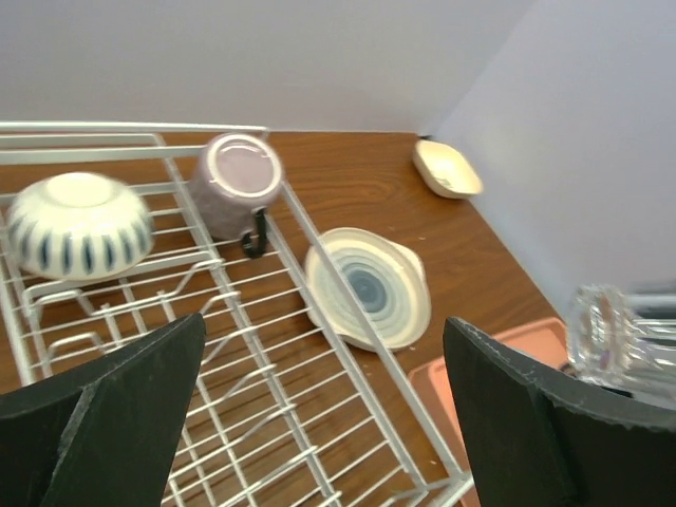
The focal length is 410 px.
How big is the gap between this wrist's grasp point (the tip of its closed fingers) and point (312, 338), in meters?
0.346

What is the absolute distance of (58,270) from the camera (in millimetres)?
322

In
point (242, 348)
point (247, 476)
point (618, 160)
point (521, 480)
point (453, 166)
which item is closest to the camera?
point (521, 480)

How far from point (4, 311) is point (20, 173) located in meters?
0.201

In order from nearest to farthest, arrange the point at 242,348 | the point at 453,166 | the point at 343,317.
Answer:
1. the point at 242,348
2. the point at 343,317
3. the point at 453,166

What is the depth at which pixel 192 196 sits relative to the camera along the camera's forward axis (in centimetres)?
42.4

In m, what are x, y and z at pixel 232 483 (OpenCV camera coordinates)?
(-0.098, 0.198, 0.357)

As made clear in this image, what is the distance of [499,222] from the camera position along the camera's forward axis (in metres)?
0.892

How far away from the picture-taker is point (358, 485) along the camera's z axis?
0.411 metres

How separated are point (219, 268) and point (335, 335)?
0.139 meters

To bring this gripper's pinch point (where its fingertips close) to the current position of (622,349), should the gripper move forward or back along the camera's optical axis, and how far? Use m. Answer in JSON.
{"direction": "forward", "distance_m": 0.034}

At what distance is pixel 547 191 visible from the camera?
0.803 meters

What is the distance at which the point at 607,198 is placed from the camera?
72.7 cm

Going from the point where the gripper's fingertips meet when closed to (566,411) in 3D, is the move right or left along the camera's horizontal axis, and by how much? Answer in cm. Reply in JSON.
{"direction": "right", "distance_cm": 4.5}

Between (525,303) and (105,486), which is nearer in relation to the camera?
(105,486)

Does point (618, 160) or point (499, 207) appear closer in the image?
point (618, 160)

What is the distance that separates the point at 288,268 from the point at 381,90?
0.442 meters

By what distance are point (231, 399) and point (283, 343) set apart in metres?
0.085

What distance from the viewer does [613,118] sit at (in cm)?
70.0

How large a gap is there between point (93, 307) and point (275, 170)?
0.218 metres

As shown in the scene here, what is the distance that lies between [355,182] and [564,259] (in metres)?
0.443

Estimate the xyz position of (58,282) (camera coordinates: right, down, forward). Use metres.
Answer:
(-0.235, 0.021, 0.334)

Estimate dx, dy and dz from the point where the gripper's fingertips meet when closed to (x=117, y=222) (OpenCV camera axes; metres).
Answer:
(-0.181, -0.053, 0.192)

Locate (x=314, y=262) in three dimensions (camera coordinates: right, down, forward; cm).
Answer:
(-4.0, 0.7, 54.2)

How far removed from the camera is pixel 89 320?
372 millimetres

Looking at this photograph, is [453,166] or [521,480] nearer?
[521,480]

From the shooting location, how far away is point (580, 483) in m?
0.064
